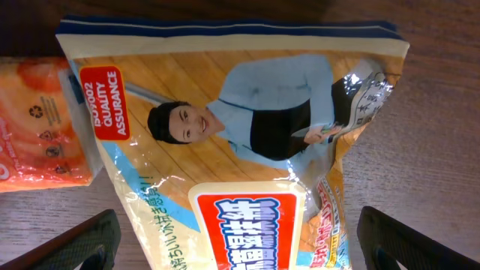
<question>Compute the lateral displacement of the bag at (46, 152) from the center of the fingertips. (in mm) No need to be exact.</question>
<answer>left by 77</answer>
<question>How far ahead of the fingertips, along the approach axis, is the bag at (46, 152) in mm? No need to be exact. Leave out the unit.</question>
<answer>13</answer>
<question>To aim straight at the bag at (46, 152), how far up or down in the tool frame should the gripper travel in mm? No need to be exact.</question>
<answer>up by 23</answer>
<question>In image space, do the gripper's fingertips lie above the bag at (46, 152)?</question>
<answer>no</answer>
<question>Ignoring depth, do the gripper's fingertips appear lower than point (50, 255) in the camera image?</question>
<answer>no</answer>
